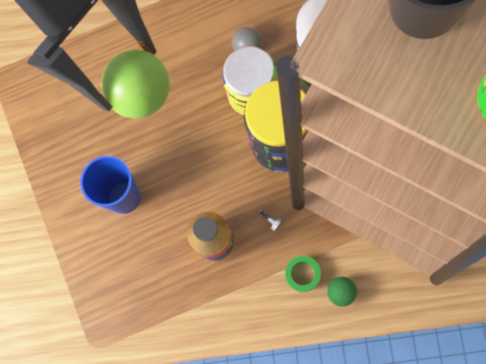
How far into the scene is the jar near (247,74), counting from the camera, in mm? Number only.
1073
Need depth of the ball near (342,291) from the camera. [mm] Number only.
1065
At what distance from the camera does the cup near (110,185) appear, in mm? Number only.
1142
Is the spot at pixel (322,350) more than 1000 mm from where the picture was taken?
yes
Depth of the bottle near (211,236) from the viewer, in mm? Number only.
1015
